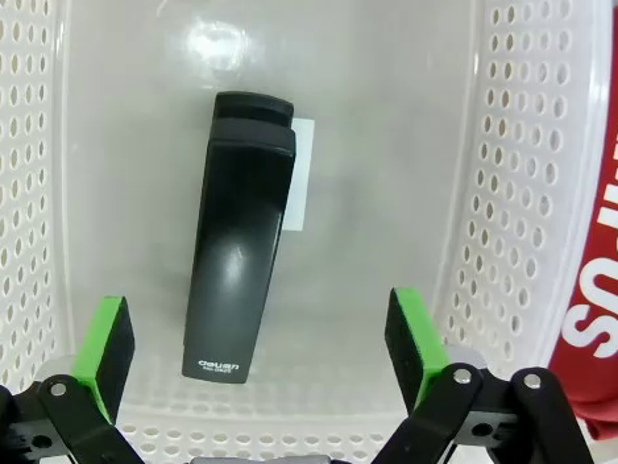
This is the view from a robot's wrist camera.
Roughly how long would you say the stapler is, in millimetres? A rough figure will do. about 119 mm
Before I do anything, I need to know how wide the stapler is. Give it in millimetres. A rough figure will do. about 28 mm
